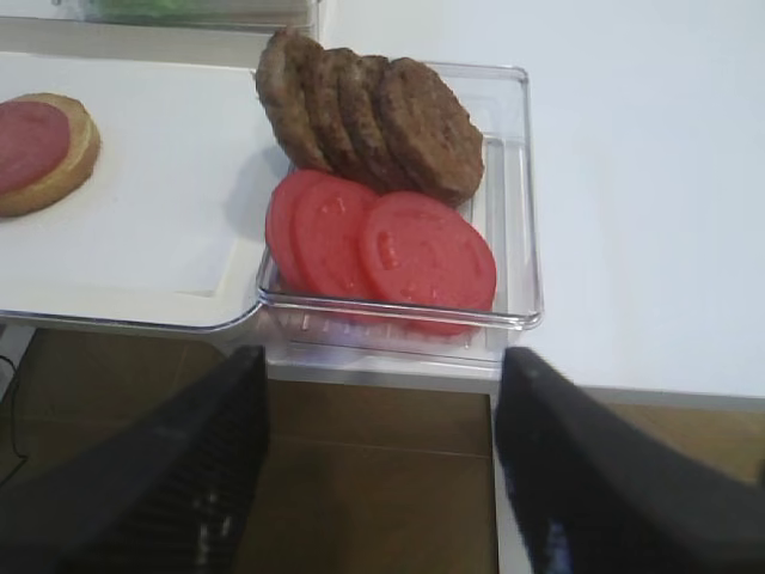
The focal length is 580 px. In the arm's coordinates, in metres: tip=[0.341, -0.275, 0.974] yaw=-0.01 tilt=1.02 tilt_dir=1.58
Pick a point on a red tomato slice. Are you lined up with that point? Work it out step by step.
Red tomato slice: at (330, 209)
Going straight down, the gripper lands at: (392, 548)
Offset right in the image ≈ -0.029 m
Offset up in the image ≈ 0.147 m
Image right, in the arm's axes = (cos(yaw), sin(yaw)) = (cos(-0.01), sin(-0.01)) = (1.000, -0.010)
Image up, in the arm's axes = (-sin(yaw), cos(yaw)) = (0.010, 1.000)
Move = offset right · image right + offset up · image up = -0.029 · (1.000, -0.010) + 0.147 · (0.010, 1.000) = (-0.028, 0.147) m
Goal = tip + move = (0.341, -0.275) + (-0.028, 0.147) = (0.313, -0.128) m
Length of the move = √((-0.028)² + 0.147²) = 0.150 m
Lined up (within 0.02 m)? 0.150 ≥ 0.02, so no
